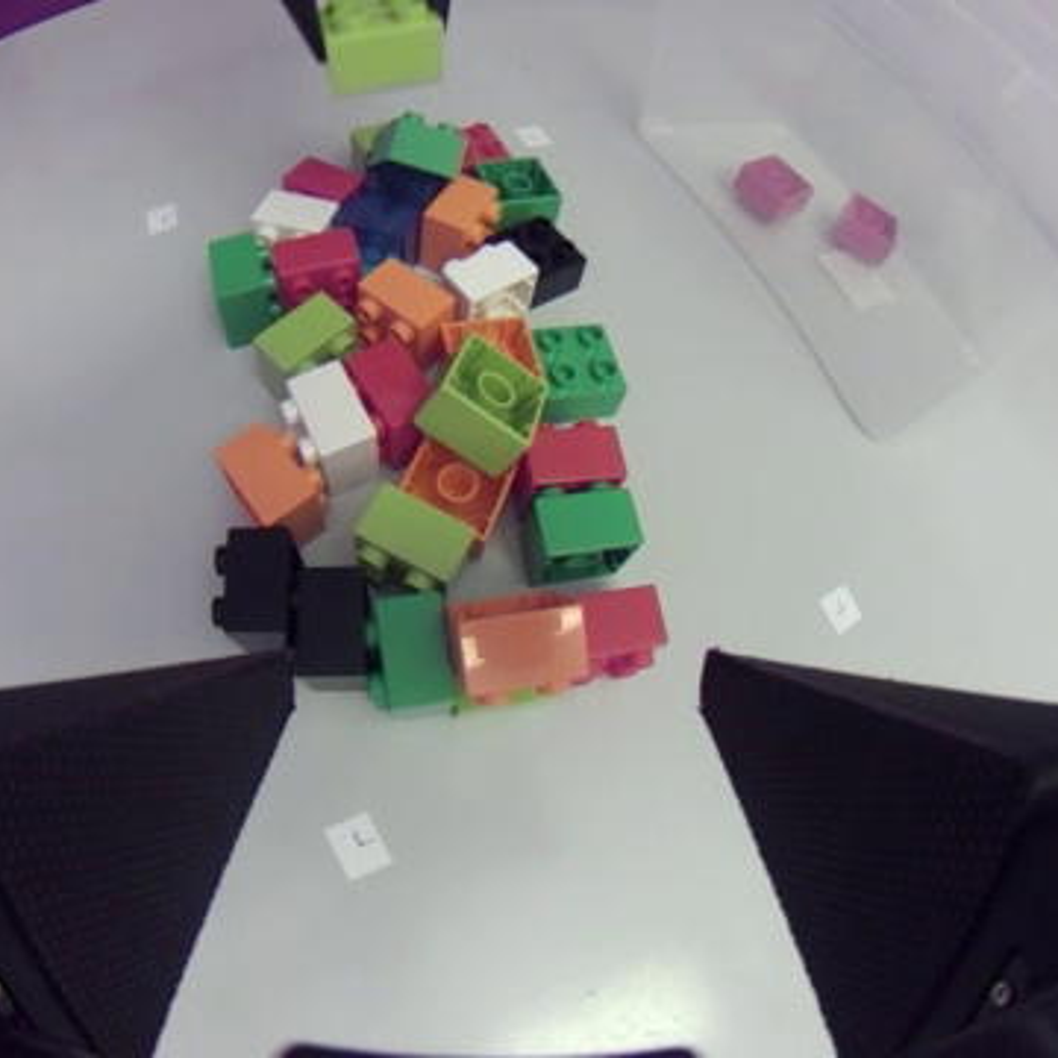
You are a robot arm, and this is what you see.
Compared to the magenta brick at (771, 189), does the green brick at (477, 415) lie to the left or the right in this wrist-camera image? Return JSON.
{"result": "left"}

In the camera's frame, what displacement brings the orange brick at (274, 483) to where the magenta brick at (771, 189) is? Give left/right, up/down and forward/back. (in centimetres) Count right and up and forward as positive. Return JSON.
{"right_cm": 19.2, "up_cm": 13.7, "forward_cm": 7.4}

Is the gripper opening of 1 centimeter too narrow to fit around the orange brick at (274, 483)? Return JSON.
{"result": true}

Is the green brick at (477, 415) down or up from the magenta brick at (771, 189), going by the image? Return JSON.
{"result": "down"}

